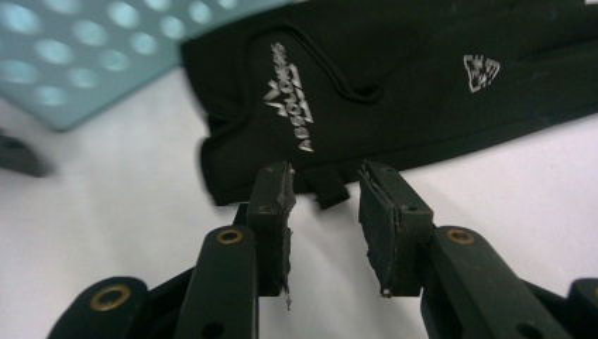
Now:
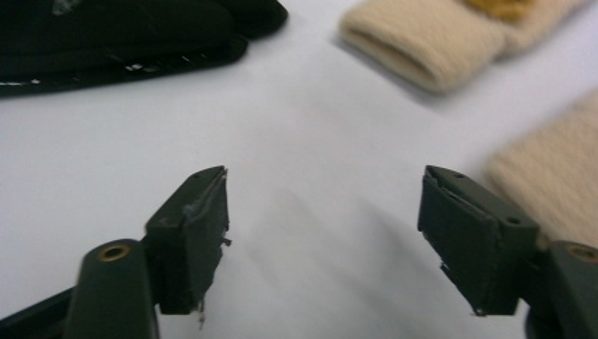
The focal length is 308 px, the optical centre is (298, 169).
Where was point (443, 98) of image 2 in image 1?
out of view
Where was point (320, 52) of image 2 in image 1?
out of view
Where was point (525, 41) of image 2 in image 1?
out of view
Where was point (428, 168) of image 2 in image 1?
on the gripper
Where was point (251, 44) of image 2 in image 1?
out of view
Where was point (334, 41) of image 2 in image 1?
out of view
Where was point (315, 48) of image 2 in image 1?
out of view
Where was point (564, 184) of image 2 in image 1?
out of view
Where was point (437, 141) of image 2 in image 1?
out of view
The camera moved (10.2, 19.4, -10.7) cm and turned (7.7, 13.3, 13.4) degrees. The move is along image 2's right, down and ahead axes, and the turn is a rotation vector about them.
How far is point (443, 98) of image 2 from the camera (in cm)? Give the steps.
In image 1: out of view, so can't triangulate
Depth ~ 15.6 cm
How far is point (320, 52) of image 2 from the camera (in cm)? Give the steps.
In image 1: out of view, so can't triangulate
Depth ~ 17.3 cm
